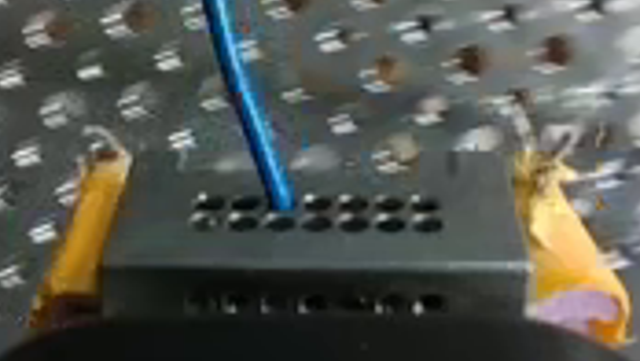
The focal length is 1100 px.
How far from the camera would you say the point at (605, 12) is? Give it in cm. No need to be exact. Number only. 27
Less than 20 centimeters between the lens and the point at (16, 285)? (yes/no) no
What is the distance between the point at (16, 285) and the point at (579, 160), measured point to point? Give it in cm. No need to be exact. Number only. 15
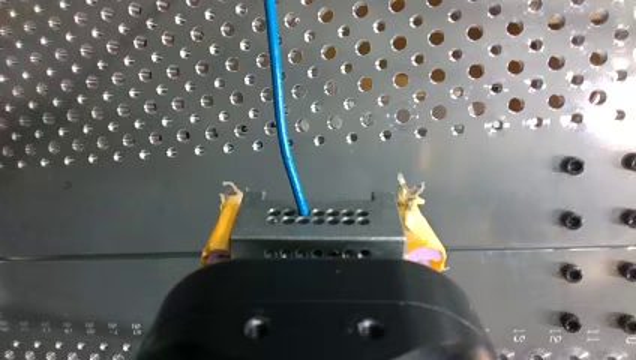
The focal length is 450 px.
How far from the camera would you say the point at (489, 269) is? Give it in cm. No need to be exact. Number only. 29
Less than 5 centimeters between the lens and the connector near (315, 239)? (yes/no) no
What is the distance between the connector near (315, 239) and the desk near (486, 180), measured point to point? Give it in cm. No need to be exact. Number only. 20
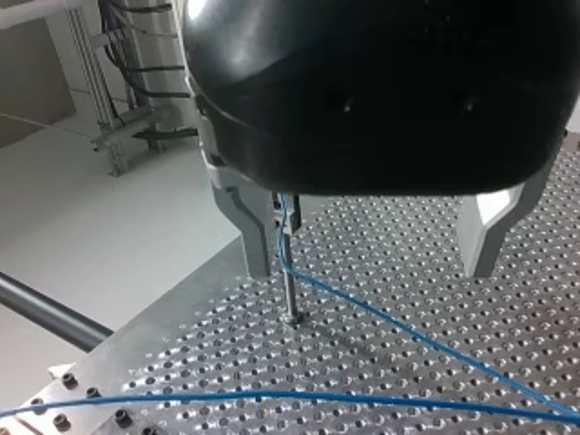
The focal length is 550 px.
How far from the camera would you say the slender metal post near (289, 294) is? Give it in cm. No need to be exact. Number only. 49
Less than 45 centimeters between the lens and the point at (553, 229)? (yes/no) no
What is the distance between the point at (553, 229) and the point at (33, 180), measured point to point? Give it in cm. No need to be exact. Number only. 215
